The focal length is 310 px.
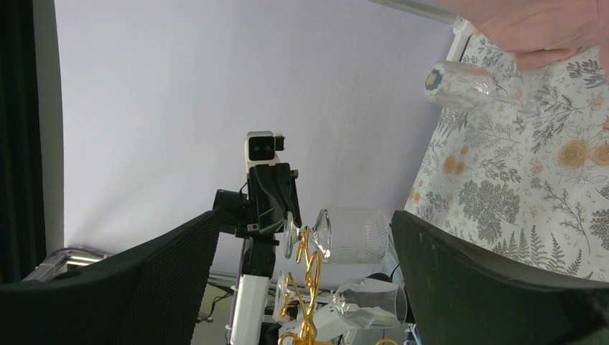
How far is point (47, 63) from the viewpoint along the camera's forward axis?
6.776ft

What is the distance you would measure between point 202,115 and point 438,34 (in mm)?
610

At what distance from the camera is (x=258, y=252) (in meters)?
0.540

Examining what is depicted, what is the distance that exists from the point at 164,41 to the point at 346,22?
16.77 inches

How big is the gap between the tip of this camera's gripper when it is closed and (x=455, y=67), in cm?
40.2

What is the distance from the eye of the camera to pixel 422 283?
11.1cm

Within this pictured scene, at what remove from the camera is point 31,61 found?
6.613 feet

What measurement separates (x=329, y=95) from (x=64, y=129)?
0.689 m

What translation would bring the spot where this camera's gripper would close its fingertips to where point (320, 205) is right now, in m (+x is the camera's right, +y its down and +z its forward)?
(0.038, 0.067, 0.743)

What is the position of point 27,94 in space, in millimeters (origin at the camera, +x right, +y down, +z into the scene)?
(-1850, -539, 2029)

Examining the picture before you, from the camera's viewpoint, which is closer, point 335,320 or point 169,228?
point 335,320

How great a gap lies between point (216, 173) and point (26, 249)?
7.947ft

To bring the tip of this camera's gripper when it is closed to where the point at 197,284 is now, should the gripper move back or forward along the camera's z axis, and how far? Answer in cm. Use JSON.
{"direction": "back", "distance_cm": 3.0}

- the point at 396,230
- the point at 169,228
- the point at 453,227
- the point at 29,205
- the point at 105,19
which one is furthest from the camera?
the point at 29,205

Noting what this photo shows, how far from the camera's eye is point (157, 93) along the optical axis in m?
0.765

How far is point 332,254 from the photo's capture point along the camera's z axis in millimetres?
364

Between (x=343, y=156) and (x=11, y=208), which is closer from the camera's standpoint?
(x=343, y=156)

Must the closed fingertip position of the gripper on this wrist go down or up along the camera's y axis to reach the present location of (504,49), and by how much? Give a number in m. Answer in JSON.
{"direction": "up", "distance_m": 0.221}

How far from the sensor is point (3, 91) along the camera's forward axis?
1.858 meters

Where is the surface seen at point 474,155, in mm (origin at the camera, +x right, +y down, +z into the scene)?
(330, -40, 611)

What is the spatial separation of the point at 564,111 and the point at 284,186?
1.355 ft

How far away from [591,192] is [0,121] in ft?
8.892

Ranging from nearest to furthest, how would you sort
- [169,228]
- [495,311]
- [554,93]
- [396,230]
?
[495,311] → [396,230] → [554,93] → [169,228]

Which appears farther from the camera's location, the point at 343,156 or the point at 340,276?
the point at 340,276

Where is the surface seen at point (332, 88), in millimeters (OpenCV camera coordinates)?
(61, -217, 774)

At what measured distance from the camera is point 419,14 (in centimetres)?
70.7

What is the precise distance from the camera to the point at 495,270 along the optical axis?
75 millimetres
